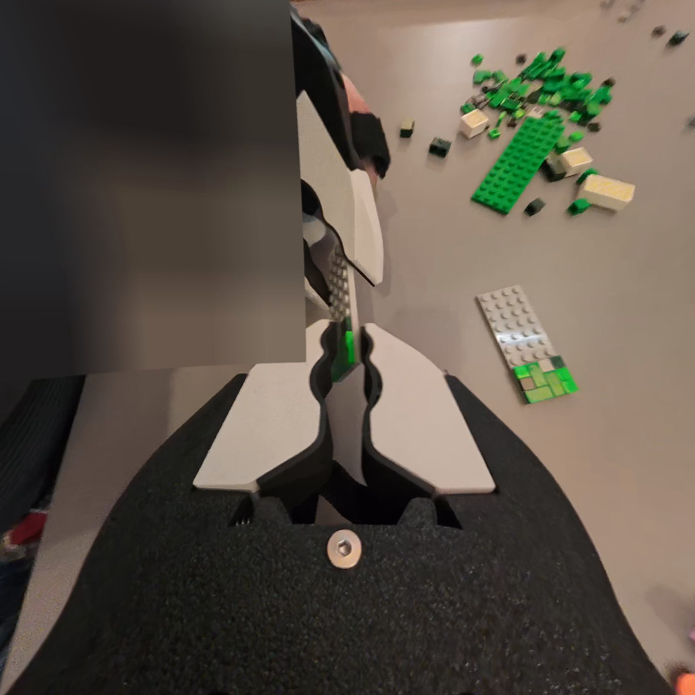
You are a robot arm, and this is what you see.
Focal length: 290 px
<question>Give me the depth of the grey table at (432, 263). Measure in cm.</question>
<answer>Approx. 22 centimetres</answer>
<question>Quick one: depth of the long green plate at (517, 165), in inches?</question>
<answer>Approx. 9 inches</answer>
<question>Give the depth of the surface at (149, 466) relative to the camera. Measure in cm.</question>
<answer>Approx. 7 centimetres</answer>
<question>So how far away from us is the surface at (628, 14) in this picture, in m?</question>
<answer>Approx. 0.30 metres</answer>
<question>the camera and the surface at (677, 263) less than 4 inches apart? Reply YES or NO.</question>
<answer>NO</answer>
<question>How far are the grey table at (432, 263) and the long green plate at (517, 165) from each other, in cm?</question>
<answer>Approx. 12 centimetres</answer>
